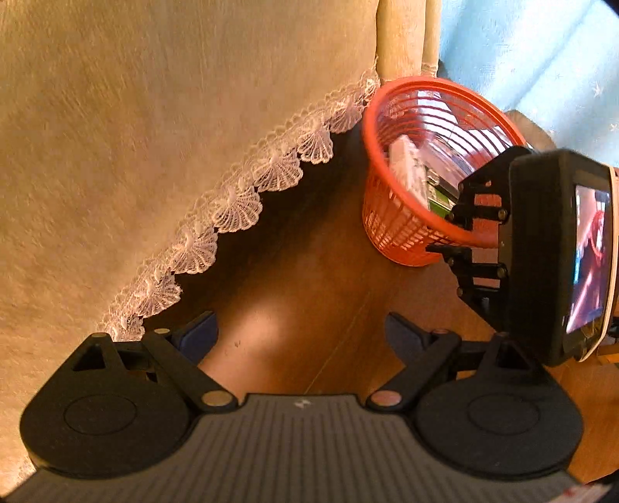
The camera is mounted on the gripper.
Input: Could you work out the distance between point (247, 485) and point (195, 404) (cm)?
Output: 2.8 cm
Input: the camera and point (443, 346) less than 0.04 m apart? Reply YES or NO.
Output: NO
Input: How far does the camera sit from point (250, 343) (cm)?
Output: 30.8 cm
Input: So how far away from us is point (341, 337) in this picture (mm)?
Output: 322 mm
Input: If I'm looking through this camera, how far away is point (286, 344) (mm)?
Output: 311 mm
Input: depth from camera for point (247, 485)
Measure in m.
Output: 0.038 m
